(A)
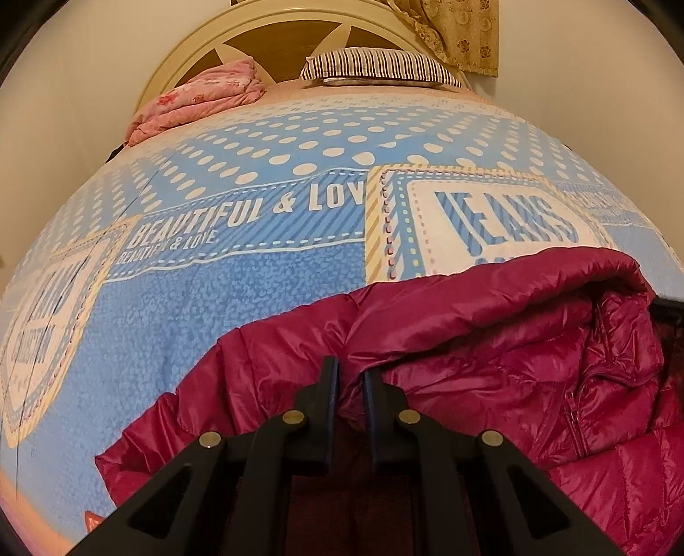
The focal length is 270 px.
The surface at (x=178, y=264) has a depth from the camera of 21 centimeters.
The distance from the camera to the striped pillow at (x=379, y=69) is 82 centimeters.
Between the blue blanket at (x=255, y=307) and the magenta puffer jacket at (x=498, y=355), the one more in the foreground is the magenta puffer jacket.
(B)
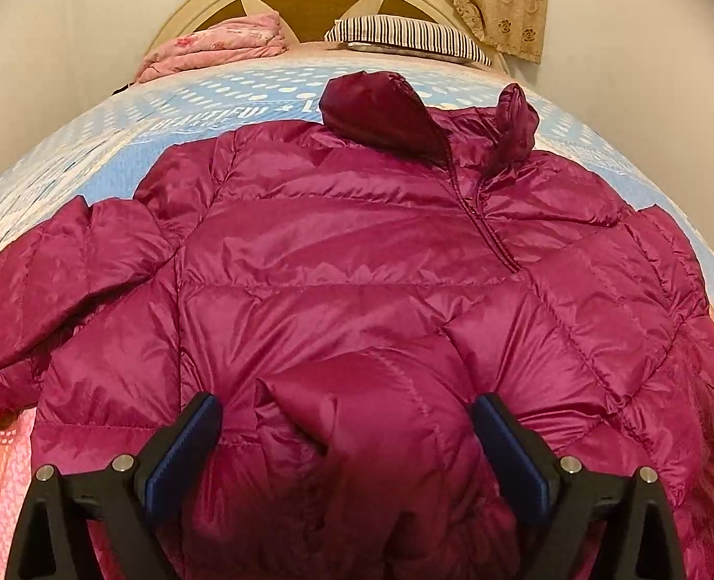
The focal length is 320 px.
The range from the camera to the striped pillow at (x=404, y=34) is 92 centimeters.
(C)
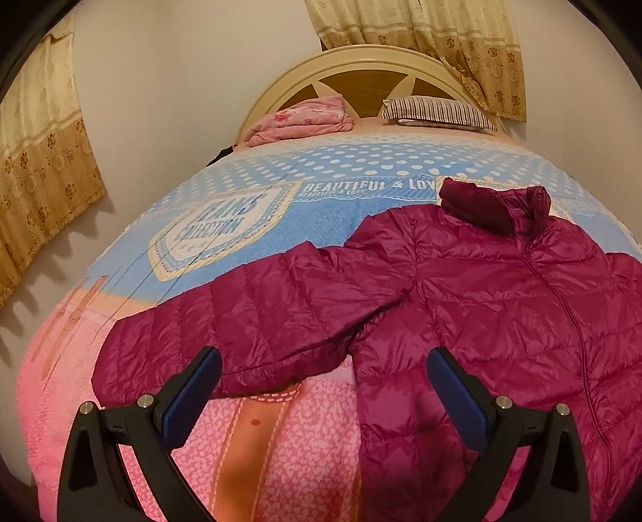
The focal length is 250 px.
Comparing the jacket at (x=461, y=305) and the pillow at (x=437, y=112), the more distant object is the pillow.
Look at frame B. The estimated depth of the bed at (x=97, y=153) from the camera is 29 centimeters.
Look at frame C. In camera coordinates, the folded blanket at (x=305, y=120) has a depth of 105 centimeters.
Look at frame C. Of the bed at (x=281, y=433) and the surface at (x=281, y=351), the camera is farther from the surface at (x=281, y=351).
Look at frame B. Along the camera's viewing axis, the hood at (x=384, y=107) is 18 centimeters out.
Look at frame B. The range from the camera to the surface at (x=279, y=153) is 19 centimeters.
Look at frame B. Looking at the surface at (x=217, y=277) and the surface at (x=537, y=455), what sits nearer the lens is the surface at (x=537, y=455).
